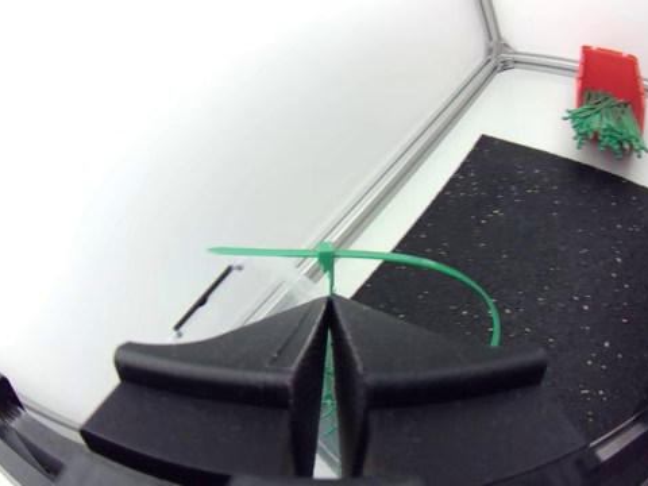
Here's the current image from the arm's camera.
Prompt: Between point (451, 392) and point (100, 281), which is further from where the shot was taken?
Response: Checking point (100, 281) against point (451, 392), the farther from the camera turns out to be point (100, 281).

Prompt: depth check: point (277, 297) vs point (567, 276), which is farther
Response: Of point (277, 297) and point (567, 276), the more remote from the camera is point (277, 297).

Prompt: Point (479, 143) or point (105, 47): which one is farther away from the camera?
Response: Between point (479, 143) and point (105, 47), the greater distance from the camera belongs to point (479, 143).

Prompt: Point (485, 164) — depth?
Response: In this image, the depth of point (485, 164) is roughly 48.2 centimetres.

Prompt: What's the straight distance from point (567, 276) over to point (479, 143)?
Response: The 3D distance between point (567, 276) and point (479, 143) comes to 31.6 centimetres.

Prompt: Measure how far point (105, 47) and point (277, 297) are from each other.
Response: Taking depth into account, point (105, 47) and point (277, 297) are 44.7 centimetres apart.

